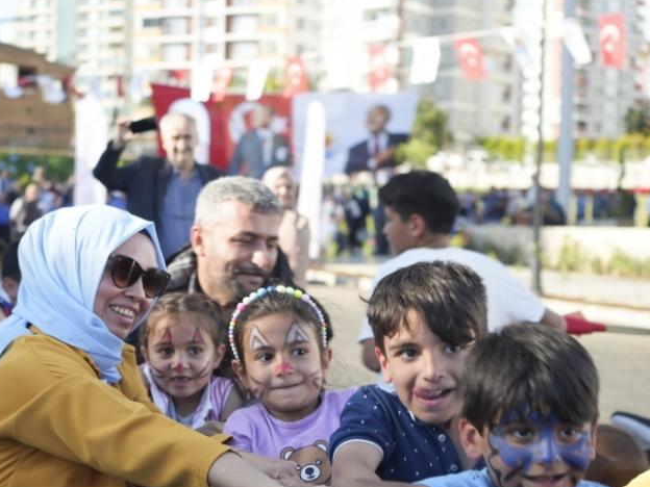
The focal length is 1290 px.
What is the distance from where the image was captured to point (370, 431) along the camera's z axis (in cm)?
279

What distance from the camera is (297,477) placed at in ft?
8.75

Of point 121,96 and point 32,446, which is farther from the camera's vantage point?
point 121,96

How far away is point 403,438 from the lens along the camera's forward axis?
9.54 ft

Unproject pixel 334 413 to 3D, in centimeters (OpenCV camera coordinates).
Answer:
(3, 46, 346)

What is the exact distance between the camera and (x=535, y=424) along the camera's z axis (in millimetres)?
2394

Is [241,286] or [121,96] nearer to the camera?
[241,286]

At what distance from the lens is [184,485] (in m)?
2.53

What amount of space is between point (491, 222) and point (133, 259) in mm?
43162

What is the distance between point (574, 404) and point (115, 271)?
106cm

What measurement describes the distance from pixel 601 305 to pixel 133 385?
1832 centimetres

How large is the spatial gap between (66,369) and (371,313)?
877 mm

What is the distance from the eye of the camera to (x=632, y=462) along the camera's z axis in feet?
13.8

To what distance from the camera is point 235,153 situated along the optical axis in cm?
2017

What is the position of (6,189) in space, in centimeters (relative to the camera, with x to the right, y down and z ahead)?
(-946, -161, 3798)

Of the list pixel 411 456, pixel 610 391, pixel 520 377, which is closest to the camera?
pixel 520 377

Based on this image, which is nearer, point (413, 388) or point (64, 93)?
point (413, 388)

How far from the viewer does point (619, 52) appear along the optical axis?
2634 centimetres

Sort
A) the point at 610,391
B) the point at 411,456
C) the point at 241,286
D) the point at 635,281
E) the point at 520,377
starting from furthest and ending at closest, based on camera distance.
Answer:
the point at 635,281 → the point at 610,391 → the point at 241,286 → the point at 411,456 → the point at 520,377

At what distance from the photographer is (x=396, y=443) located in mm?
2883

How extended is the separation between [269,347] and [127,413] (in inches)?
33.9

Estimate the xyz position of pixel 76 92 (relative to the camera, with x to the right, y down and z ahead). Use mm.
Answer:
(-4046, -2471, 20953)

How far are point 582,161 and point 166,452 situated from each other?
73.2m
